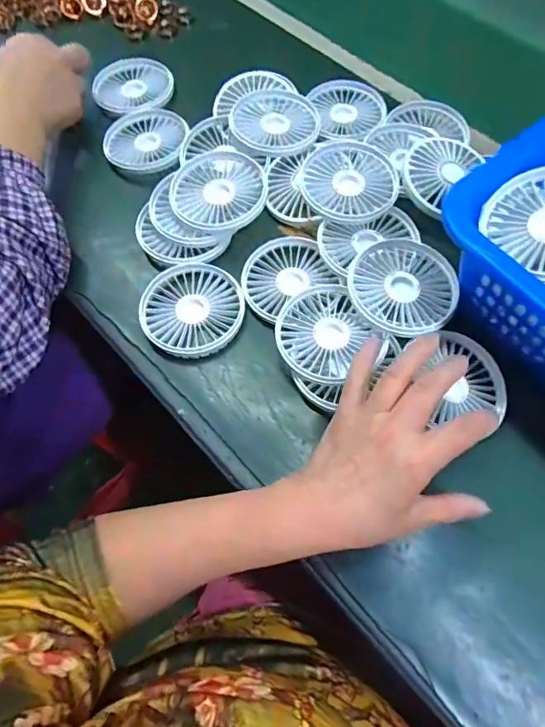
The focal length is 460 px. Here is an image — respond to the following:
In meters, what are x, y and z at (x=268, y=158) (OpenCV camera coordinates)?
(-0.004, -0.203, 0.456)

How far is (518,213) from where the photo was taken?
0.331 meters

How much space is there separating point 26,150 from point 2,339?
0.674 ft

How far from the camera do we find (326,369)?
360mm

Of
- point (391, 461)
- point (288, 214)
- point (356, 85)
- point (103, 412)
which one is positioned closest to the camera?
point (391, 461)

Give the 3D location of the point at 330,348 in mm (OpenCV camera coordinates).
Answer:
(47, -12, 369)

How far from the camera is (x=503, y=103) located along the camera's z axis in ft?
1.944

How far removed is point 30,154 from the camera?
0.436 m

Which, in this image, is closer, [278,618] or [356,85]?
[278,618]

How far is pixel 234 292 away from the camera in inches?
16.18

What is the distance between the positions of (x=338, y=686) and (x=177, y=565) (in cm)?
15.4

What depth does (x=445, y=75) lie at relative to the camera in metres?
0.617

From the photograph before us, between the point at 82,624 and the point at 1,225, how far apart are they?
0.285 m

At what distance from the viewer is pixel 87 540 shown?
0.989 ft

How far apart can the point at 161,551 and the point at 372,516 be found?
0.137 metres

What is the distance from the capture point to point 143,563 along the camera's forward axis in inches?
11.66

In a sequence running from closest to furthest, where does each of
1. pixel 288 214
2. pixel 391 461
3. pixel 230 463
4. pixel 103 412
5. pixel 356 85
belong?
pixel 391 461
pixel 230 463
pixel 288 214
pixel 356 85
pixel 103 412

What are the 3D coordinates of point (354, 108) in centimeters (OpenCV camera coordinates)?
(8.9, -27.6, 50.0)

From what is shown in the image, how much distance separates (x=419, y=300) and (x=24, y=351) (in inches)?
13.01

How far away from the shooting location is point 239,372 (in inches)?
15.24

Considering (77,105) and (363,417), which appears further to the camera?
(77,105)

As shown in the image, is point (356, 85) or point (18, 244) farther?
point (356, 85)

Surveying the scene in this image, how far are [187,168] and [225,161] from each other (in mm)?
37
